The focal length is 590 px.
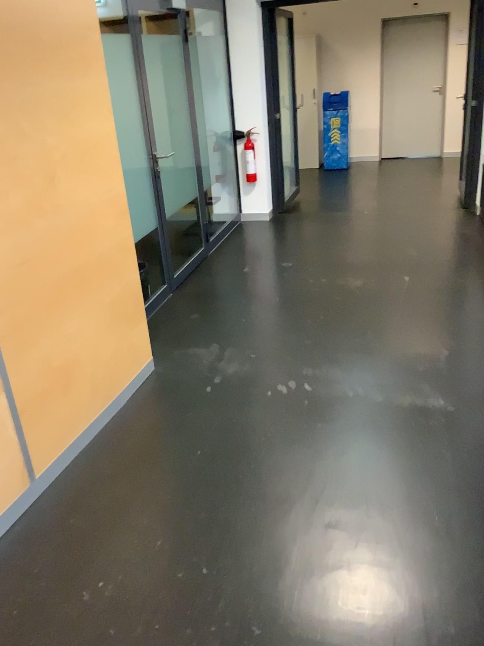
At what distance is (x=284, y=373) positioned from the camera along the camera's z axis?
3.20 metres

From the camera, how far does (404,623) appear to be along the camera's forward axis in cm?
165

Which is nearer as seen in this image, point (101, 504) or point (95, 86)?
point (101, 504)

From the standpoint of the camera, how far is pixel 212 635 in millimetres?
1654

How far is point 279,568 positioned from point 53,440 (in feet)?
3.56

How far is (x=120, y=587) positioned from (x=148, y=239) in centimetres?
305

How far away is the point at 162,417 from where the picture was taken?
286cm

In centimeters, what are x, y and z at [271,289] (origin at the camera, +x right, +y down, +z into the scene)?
(21, -24, 436)

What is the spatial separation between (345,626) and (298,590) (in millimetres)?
181

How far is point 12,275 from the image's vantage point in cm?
212

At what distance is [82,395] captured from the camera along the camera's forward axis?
2642mm

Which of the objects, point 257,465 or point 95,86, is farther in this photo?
point 95,86

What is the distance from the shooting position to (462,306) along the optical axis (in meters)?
3.81

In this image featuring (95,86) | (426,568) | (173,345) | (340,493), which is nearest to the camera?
(426,568)

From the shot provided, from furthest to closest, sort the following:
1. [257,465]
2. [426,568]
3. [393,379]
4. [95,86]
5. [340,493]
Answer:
[393,379]
[95,86]
[257,465]
[340,493]
[426,568]

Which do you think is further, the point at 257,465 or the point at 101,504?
the point at 257,465

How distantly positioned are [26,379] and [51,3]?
1475mm

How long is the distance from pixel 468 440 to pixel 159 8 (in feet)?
12.1

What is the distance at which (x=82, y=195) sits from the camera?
2590 mm

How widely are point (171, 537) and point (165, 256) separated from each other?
9.34 ft

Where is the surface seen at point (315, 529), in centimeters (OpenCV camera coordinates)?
(25, 71, 204)

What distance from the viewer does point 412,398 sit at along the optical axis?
9.38 ft

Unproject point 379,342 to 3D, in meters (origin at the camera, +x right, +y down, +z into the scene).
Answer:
(0.79, 0.11, 3.44)
